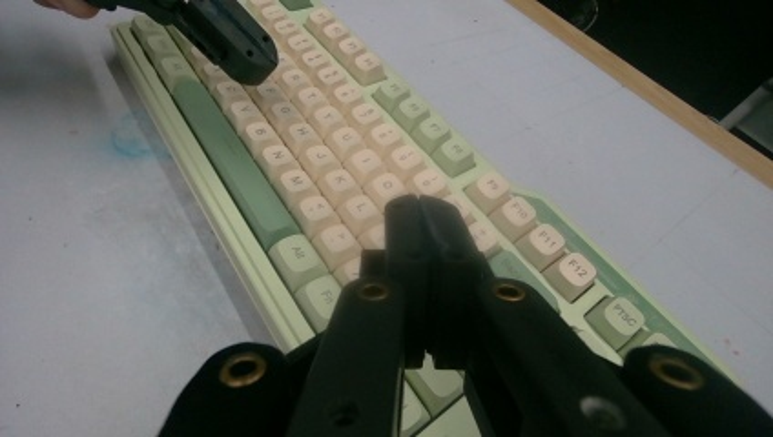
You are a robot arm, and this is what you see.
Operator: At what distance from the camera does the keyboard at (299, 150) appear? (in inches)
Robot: 8.1
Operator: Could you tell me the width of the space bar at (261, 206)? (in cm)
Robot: 1.6
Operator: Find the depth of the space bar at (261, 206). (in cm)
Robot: 18.0
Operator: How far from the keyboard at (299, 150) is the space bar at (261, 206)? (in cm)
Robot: 4.2
